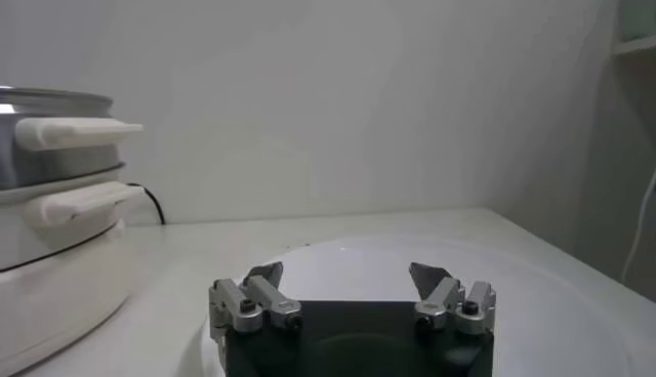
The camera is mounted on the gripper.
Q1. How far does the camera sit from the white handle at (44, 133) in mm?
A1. 251 millimetres

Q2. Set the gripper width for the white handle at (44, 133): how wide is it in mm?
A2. 23 millimetres

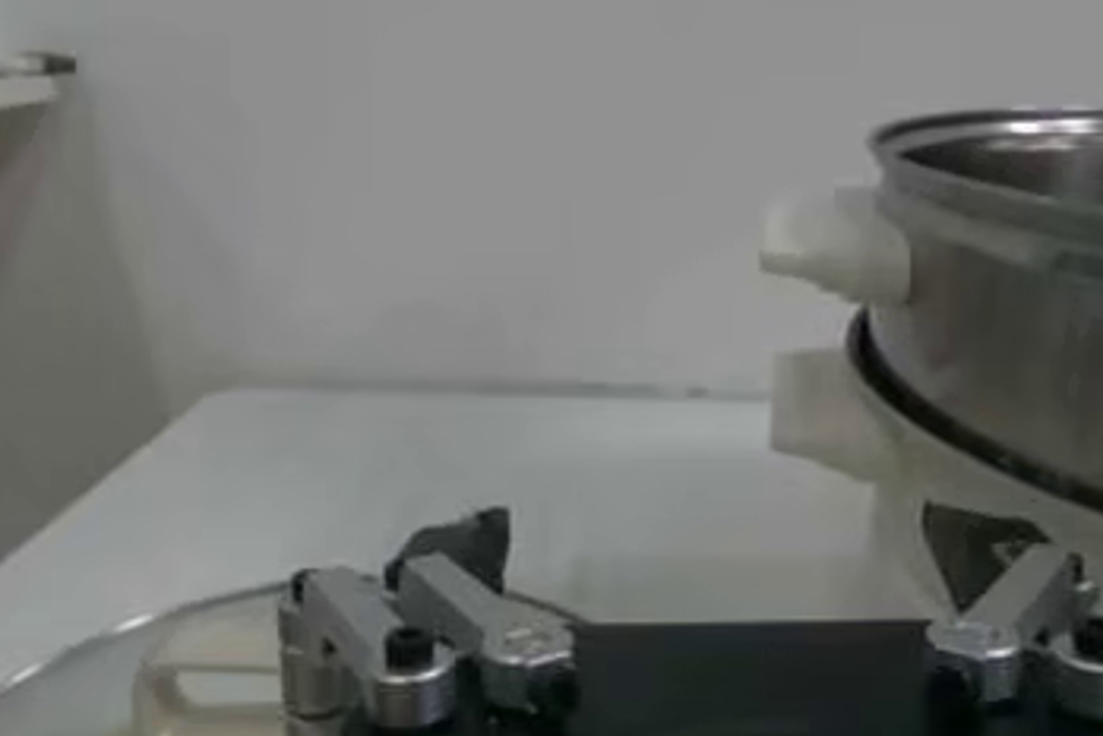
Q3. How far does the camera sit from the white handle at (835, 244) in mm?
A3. 321 millimetres

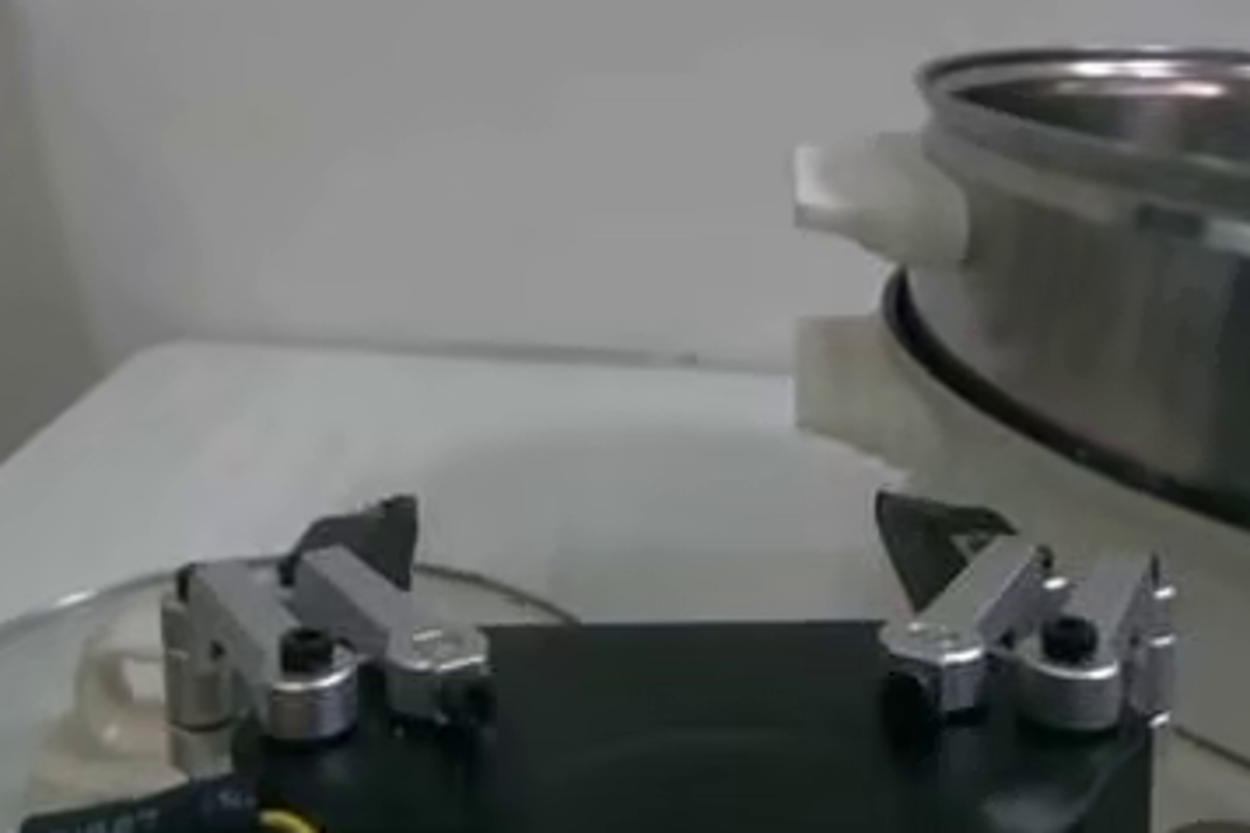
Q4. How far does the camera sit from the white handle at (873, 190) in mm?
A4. 315 millimetres

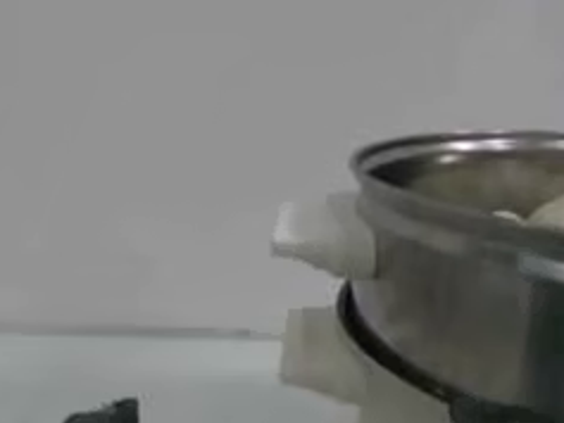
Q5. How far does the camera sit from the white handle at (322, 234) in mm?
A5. 342 millimetres

